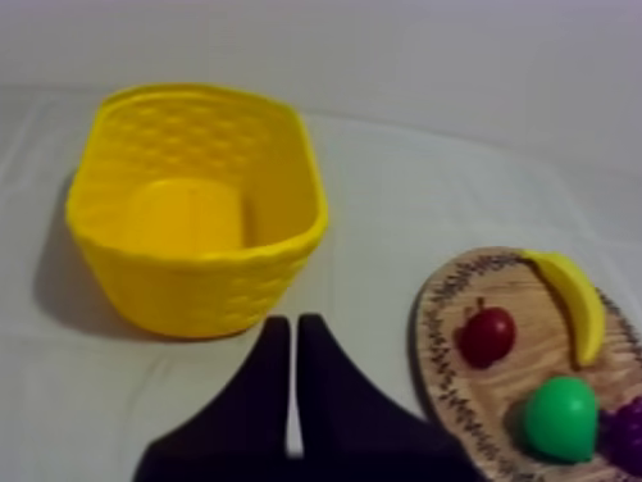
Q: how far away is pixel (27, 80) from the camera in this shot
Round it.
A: Pixel (27, 80) sits about 0.63 m away.
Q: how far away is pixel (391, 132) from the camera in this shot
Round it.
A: Pixel (391, 132) sits about 0.75 m away.
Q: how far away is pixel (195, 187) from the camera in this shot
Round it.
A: Pixel (195, 187) sits about 0.52 m away.
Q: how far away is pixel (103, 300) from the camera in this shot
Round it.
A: Pixel (103, 300) sits about 0.41 m away.
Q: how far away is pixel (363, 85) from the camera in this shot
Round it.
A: Pixel (363, 85) sits about 0.72 m away.
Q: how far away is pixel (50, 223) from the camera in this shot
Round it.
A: Pixel (50, 223) sits about 0.46 m away.
